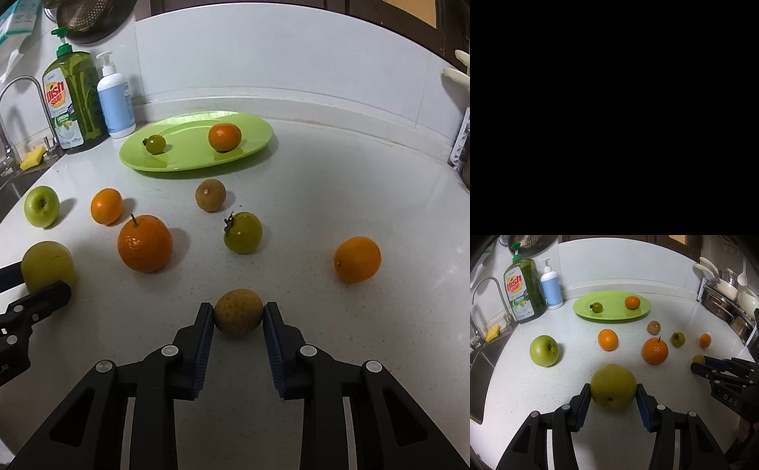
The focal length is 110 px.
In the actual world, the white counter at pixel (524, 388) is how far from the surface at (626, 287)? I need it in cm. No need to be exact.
46 centimetres or so.
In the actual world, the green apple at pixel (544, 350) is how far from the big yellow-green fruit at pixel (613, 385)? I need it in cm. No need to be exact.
11 centimetres or so.
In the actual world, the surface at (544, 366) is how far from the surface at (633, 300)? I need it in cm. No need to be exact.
25 centimetres or so.
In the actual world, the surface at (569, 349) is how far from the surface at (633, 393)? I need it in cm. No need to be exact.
14 centimetres or so.
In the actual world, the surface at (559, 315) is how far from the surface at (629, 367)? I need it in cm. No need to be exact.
26 centimetres or so.
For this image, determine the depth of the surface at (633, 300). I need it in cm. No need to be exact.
That's 26 centimetres.
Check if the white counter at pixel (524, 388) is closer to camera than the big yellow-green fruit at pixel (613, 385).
no
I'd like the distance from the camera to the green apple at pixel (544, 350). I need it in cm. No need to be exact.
Around 14 centimetres.
